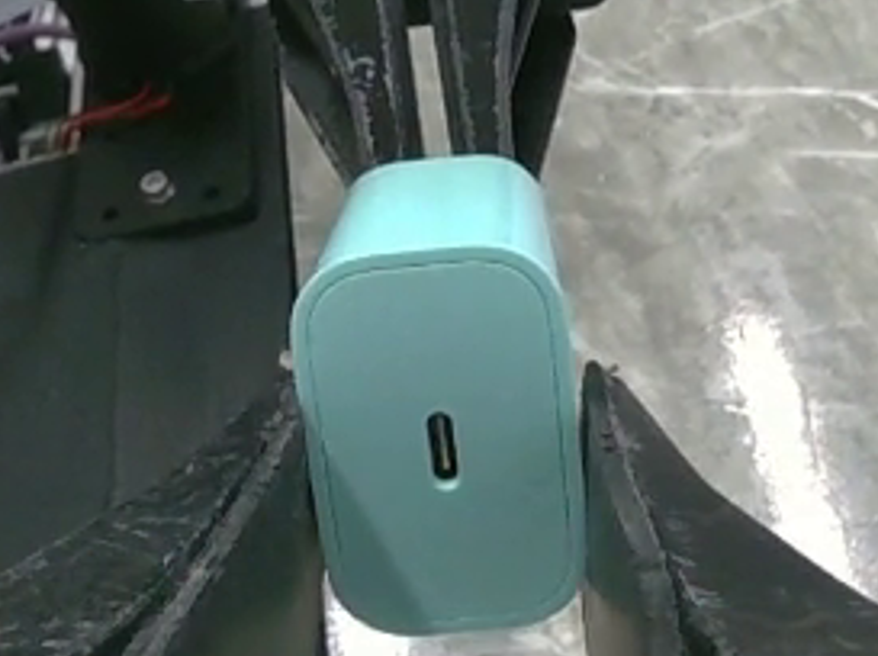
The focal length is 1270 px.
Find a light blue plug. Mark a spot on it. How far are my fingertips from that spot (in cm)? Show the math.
Where the fingertips would meet: pixel (451, 398), depth ≈ 14.9 cm
Light blue plug: pixel (432, 329), depth ≈ 12.7 cm
Forward = object depth - fingertip depth = 12.7 - 14.9 = -2.2 cm
Right of the fingertips ≈ -0.1 cm
Down from the fingertips ≈ -1.0 cm
Total distance = √(forward² + right² + down²) = √((-2.2)² + (-0.1)² + (-1.0)²) = 2.4 cm
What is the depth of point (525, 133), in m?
0.20
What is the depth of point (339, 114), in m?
0.18
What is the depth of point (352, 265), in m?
0.12
